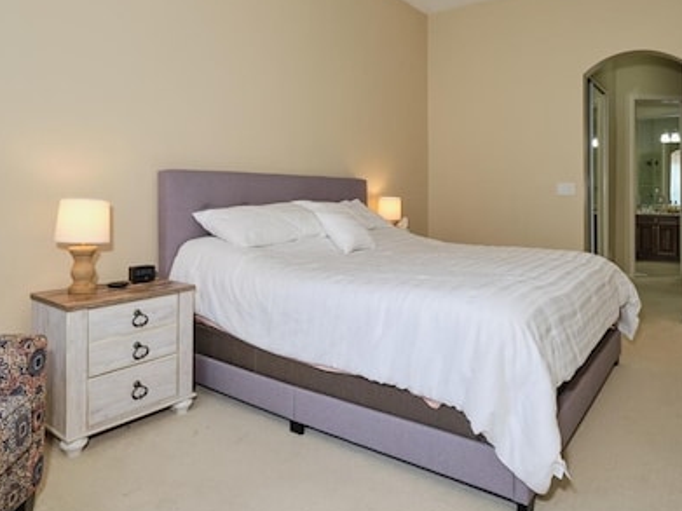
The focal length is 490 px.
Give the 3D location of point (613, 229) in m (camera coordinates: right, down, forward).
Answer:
(3.37, -0.33, 5.83)

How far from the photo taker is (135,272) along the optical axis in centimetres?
266

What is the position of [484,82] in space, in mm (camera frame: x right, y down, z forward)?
(1469, -1770, 4787)

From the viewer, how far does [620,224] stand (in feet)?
19.1

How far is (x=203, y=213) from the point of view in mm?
2925

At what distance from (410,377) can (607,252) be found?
4.63m

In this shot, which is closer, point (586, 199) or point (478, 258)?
point (478, 258)

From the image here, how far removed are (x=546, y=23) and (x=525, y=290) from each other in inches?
140

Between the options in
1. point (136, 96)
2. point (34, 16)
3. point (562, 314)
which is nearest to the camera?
point (562, 314)

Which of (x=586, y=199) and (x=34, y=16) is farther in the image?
(x=586, y=199)

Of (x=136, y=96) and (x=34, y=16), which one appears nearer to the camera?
(x=34, y=16)

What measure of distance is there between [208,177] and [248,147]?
18.5 inches

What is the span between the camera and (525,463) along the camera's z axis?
1566mm

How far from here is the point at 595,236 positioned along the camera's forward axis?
5022mm

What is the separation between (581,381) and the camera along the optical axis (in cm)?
210

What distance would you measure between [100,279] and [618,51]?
14.1 feet

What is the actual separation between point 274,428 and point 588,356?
1.49 meters

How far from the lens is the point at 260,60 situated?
341 cm

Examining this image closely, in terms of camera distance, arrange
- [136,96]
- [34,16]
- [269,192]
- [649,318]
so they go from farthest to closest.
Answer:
1. [649,318]
2. [269,192]
3. [136,96]
4. [34,16]

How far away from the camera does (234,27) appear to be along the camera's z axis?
3219mm

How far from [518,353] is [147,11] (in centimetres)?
265

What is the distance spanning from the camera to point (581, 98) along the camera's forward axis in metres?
4.22

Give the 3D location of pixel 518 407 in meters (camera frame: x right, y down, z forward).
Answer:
(0.58, 0.48, 1.59)
